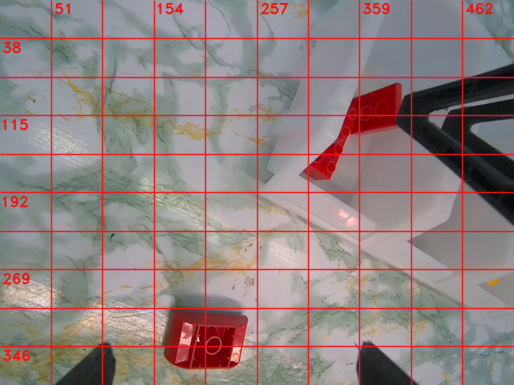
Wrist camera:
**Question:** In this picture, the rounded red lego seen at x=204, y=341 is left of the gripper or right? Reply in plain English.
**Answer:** With respect to the fingers, the rounded red lego seen at x=204, y=341 is located on the left.

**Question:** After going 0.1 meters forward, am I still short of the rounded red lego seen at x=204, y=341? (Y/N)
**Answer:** N

